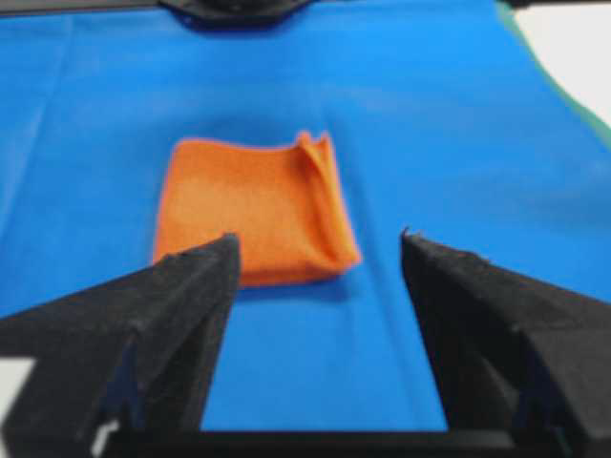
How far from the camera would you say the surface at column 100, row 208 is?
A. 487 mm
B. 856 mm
A.
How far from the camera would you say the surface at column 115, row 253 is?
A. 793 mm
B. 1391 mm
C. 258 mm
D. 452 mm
D.
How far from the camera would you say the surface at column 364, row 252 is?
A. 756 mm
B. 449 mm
B.
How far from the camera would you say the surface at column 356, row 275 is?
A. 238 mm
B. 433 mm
B.
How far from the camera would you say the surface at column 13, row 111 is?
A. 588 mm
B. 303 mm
A.
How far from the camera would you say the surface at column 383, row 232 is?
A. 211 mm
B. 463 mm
B.
